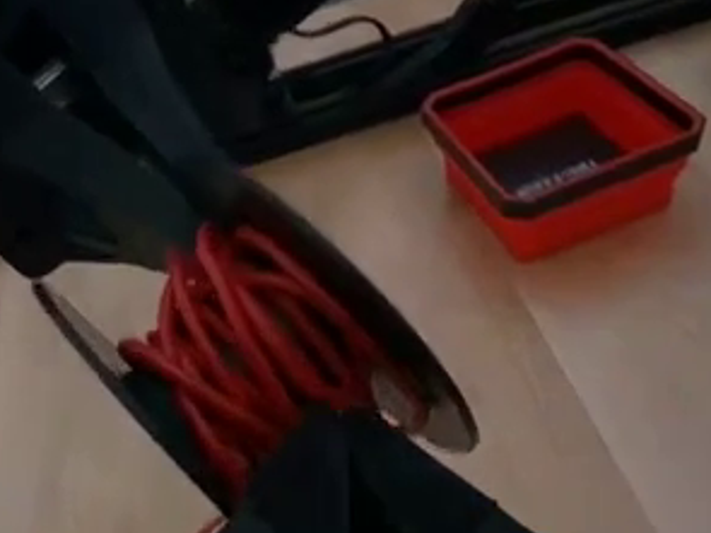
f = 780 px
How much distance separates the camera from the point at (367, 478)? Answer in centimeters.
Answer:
8.2 cm.
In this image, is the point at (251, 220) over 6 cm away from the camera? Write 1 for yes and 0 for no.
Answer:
1
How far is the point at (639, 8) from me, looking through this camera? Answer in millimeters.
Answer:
563 mm.
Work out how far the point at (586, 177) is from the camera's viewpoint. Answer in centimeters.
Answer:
40.3 cm.
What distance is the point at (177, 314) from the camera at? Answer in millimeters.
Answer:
120 mm.
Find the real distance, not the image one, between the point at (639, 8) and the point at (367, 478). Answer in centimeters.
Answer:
55.4 cm.
